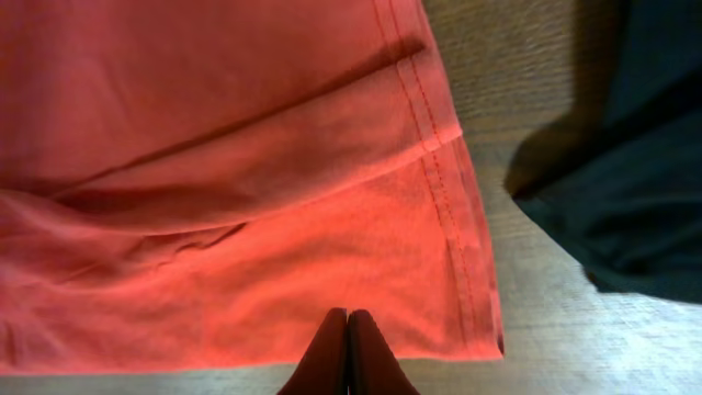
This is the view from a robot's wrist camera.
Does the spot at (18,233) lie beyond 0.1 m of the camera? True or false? True
